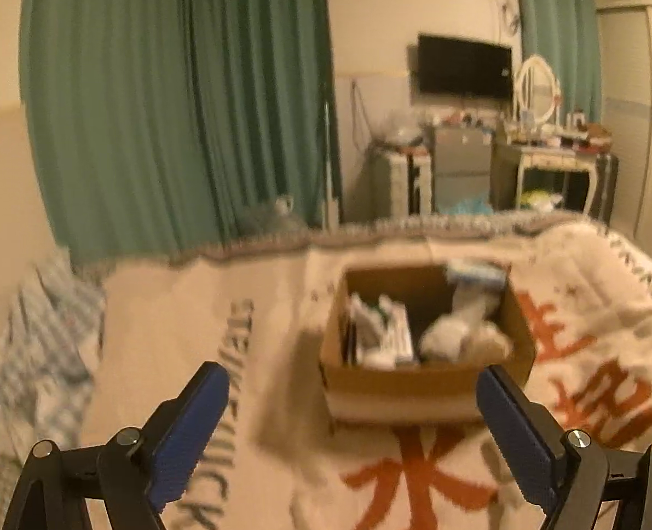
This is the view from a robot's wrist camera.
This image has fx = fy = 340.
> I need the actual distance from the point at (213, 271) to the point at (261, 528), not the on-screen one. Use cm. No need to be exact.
Approx. 50 centimetres.
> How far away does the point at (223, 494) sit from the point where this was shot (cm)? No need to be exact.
Approx. 27 centimetres.
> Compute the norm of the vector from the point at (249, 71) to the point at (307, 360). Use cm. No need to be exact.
Approx. 210 centimetres.
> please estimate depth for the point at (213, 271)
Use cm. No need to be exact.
Approx. 65 centimetres.
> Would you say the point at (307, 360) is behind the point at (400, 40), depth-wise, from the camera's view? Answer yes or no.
No.
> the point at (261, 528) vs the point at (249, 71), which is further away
The point at (249, 71).
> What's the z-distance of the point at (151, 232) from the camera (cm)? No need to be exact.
Approx. 135 centimetres.
